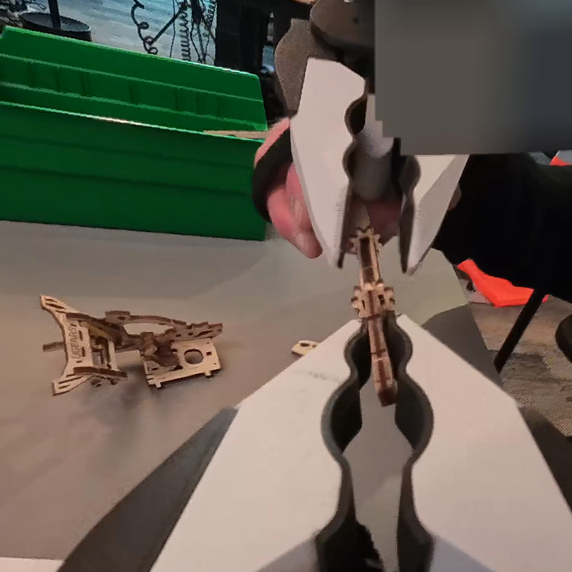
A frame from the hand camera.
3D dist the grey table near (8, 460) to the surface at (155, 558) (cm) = 25.2
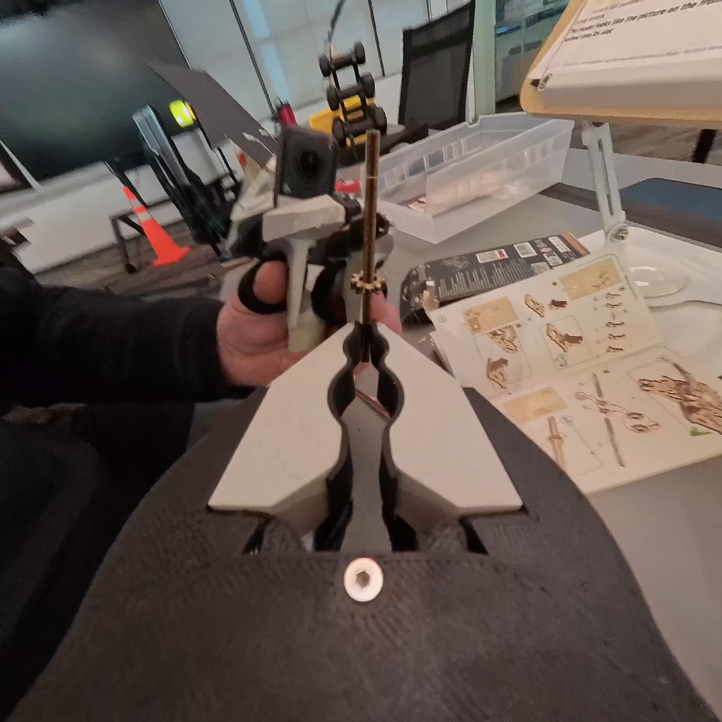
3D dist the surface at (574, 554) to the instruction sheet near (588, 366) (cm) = 24.8
